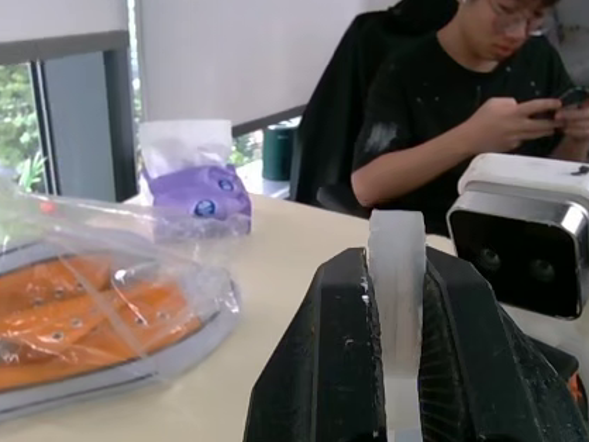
### Along the camera's optical axis, how much farther is point column 157, row 61 than point column 69, row 21? I need it in centimetres. Round it. Number only.
16

### How far from point column 69, row 21 is point column 157, row 61? I need it in centimetres. Round it. Number only.
19

### More than 4 cm between the camera and the plunger at column 396, row 308?
yes

